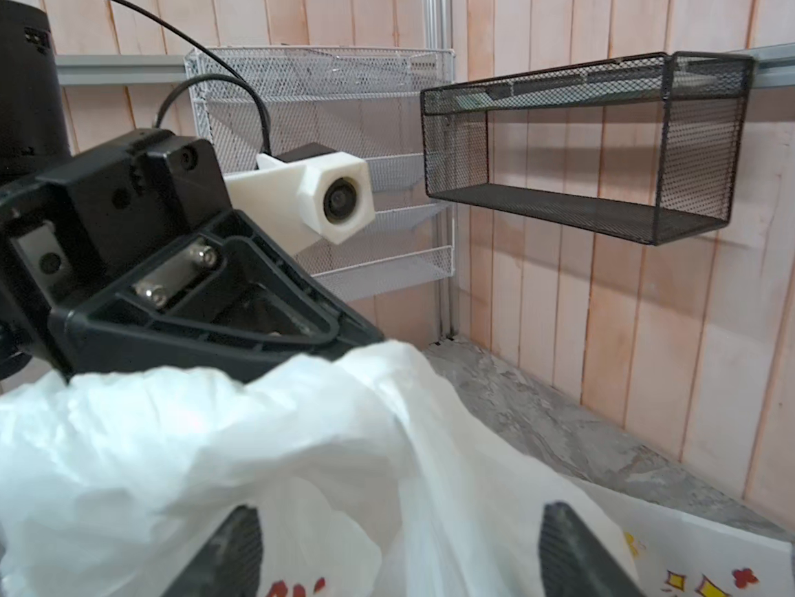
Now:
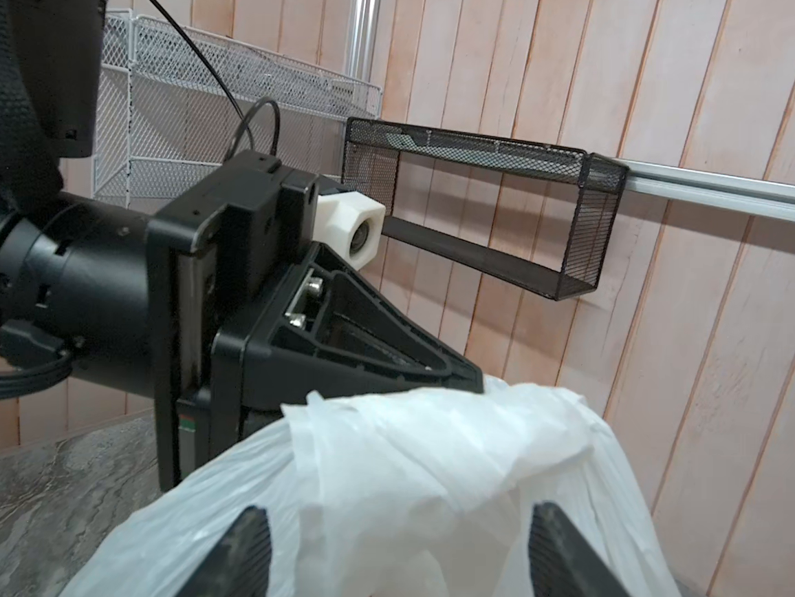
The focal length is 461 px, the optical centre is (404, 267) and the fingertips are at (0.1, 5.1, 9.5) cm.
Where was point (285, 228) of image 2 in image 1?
[168, 199]
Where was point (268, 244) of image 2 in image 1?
[137, 217]
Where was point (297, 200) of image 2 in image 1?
[164, 167]
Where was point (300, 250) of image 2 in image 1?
[194, 220]
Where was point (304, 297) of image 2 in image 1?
[186, 267]
